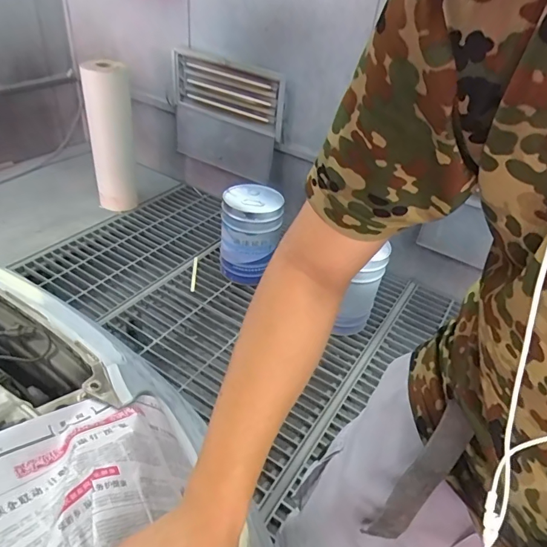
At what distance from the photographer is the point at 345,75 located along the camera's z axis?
1805mm

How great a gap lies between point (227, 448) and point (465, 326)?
0.258 m

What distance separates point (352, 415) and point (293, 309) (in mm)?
1186

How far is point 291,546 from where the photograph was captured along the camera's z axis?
0.724 metres

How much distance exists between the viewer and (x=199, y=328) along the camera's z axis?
6.000 feet

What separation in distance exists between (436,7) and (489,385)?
267 mm

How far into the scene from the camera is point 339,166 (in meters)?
0.324

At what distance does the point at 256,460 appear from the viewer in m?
0.368

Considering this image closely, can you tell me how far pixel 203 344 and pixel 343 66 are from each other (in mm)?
1320

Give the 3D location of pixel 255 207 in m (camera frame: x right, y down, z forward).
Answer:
(-0.075, -0.277, 1.791)

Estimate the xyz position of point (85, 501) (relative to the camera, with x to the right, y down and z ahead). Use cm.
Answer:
(-19.0, 23.1, 43.3)

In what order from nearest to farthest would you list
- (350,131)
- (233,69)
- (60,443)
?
1. (350,131)
2. (60,443)
3. (233,69)

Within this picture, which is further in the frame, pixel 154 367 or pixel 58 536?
pixel 154 367

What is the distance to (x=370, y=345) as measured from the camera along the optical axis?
1707mm

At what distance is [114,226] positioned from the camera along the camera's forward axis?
220.4 centimetres

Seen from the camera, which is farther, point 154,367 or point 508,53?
point 154,367

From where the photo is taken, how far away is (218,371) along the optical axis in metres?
1.578

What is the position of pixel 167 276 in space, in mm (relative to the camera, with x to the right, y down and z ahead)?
(-470, 12, 1906)

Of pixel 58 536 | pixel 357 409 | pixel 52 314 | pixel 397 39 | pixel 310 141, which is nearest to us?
pixel 397 39

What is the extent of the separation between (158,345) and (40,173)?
1.580 m

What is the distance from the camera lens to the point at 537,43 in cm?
20.2

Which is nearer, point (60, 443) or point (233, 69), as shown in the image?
point (60, 443)

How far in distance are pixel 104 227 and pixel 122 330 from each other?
719 millimetres
